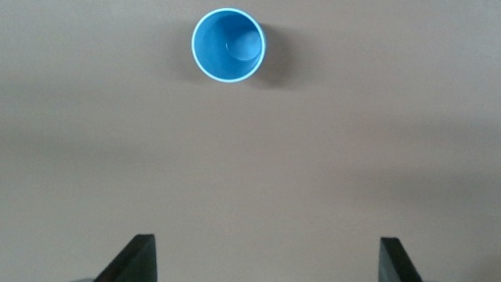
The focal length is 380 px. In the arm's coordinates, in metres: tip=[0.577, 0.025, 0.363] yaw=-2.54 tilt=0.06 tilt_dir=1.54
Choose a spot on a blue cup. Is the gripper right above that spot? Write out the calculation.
Blue cup: at (229, 39)
Where the gripper would land: (295, 107)
Error right in the image ≈ -0.085 m
Error up in the image ≈ 0.094 m
Image right, in the arm's axes = (cos(yaw), sin(yaw)) = (cos(-2.54), sin(-2.54)) = (-0.824, -0.566)
Image up, in the arm's axes = (-sin(yaw), cos(yaw)) = (0.566, -0.824)
Move = error right × image right + error up × image up = -0.085 × (-0.824, -0.566) + 0.094 × (0.566, -0.824) = (0.123, -0.029) m
Target = tip + move = (0.577, 0.025) + (0.123, -0.029) = (0.700, -0.004) m
Distance to move = √(0.123² + (-0.029)²) = 0.126 m
Lined up (within 0.02 m)? 0.126 ≥ 0.02, so no
